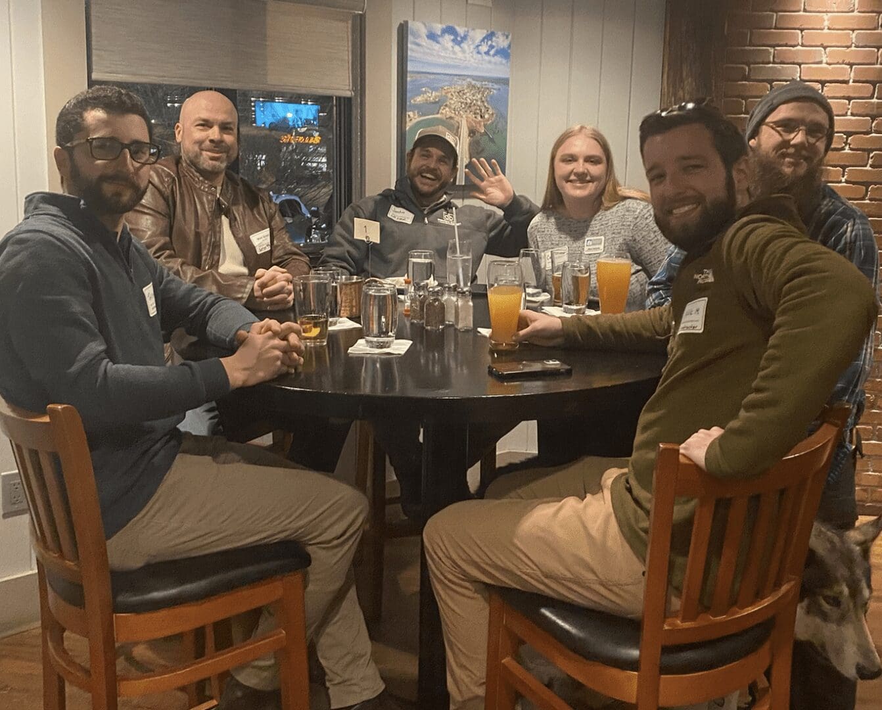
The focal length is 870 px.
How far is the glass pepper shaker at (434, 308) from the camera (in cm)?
225.6
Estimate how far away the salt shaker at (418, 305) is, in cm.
235.0
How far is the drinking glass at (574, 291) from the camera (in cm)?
235.5
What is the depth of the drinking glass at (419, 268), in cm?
238.5
